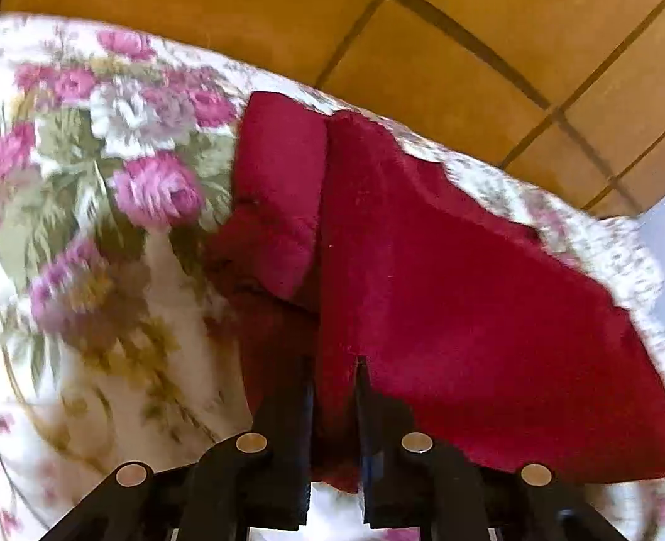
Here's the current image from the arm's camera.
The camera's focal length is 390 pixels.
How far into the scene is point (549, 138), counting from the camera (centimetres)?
I'd estimate 59.6 centimetres.
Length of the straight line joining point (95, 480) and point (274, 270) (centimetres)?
It comes to 11.6 centimetres.
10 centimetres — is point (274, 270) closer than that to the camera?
no
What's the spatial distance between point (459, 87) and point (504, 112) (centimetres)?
~10.7 centimetres
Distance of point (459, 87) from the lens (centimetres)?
That's 47.4 centimetres.
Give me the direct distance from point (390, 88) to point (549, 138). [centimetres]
Roughly 34.5 centimetres.
